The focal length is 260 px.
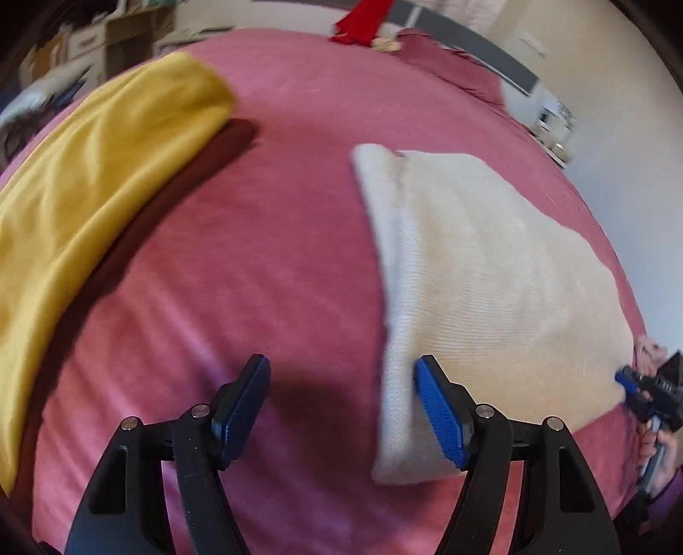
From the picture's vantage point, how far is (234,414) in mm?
69

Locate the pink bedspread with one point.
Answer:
[265,238]

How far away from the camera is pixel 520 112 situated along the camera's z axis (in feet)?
3.686

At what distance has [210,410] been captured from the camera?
69 mm

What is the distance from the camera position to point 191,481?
0.041m

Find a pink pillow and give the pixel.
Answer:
(452, 64)

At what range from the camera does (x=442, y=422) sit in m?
0.078

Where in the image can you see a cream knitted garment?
(477, 273)

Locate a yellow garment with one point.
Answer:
(86, 179)

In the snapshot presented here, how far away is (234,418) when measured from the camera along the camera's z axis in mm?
69

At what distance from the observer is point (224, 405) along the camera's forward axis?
0.070 meters

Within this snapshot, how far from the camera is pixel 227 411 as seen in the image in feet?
0.225

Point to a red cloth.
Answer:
(358, 21)

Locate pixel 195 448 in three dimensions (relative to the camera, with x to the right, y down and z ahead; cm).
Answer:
(-3.8, 4.2, 5.2)
